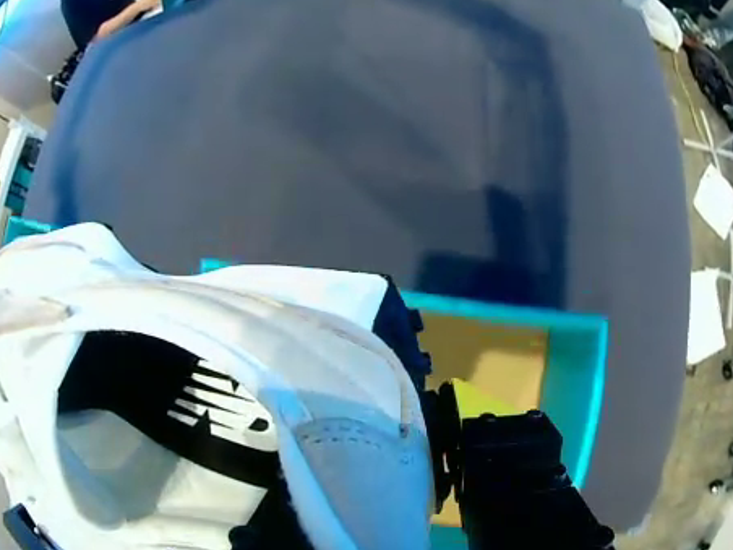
How far away from the viewer does the point at column 253, row 124 sit?
(A) 48.5 centimeters (B) 27.6 centimeters (C) 9.0 centimeters (D) 15.8 centimeters
(A) 48.5 centimeters
Depth estimate for the point at column 128, row 216, please.
(A) 31.4 centimeters (B) 52.3 centimeters
(B) 52.3 centimeters
What is the direct line distance between the point at column 270, row 154 and the point at column 668, row 85?
(A) 346.3 centimeters (B) 104.1 centimeters (C) 189.9 centimeters (D) 57.1 centimeters
(C) 189.9 centimeters
What's the range from the camera to the point at column 485, row 39?
(A) 42.8 centimeters (B) 24.0 centimeters
(A) 42.8 centimeters
Along the viewing direction, how far away is the point at column 458, row 158?
(A) 41.5 centimeters (B) 24.6 centimeters
(A) 41.5 centimeters
